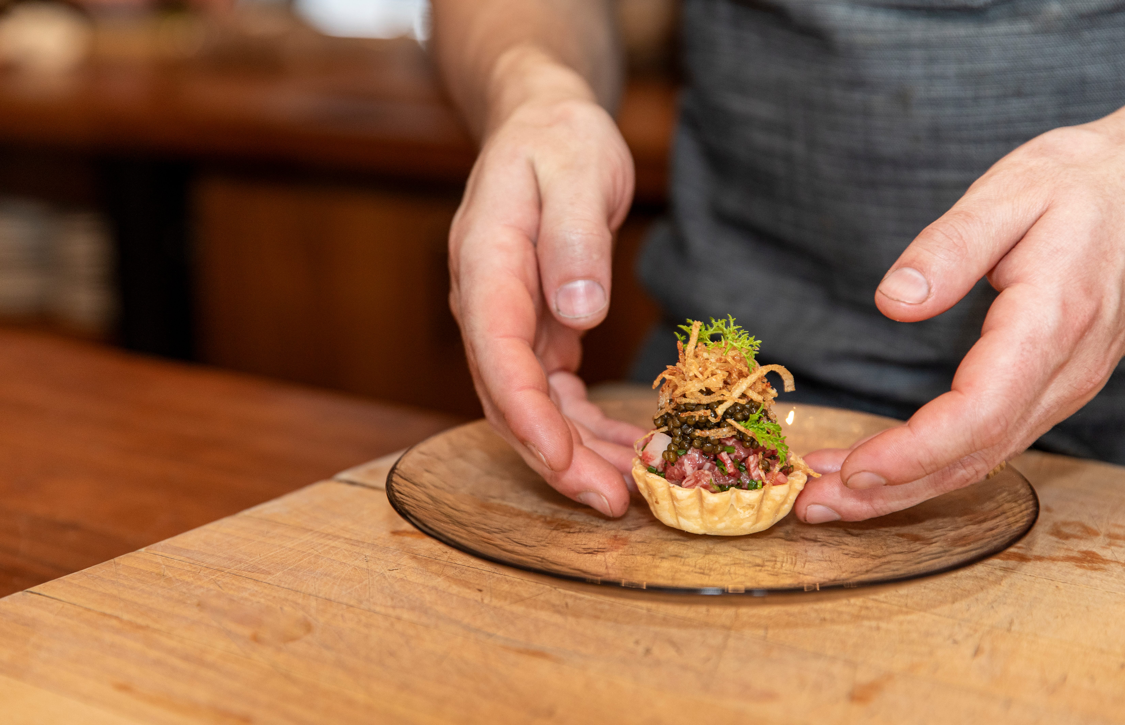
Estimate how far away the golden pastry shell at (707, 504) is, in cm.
61.5
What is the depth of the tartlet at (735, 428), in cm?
63.3
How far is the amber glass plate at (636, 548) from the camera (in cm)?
60.1
